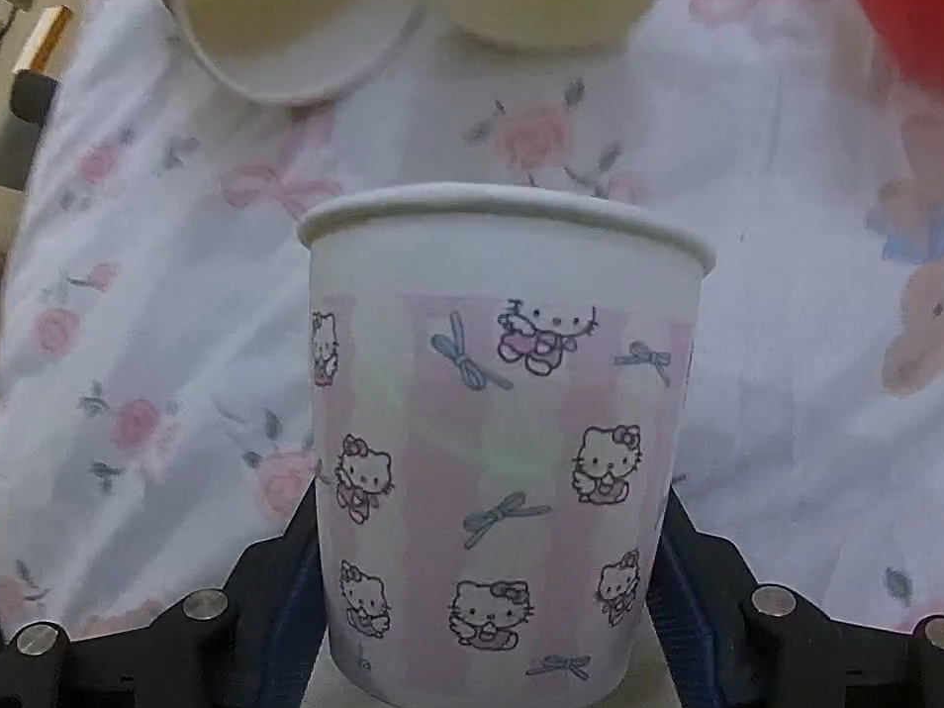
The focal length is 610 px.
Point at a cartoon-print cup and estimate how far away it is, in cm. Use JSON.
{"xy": [500, 340], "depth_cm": 7.5}
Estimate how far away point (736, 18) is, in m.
0.156
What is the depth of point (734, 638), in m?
0.071
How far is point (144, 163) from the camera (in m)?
0.219
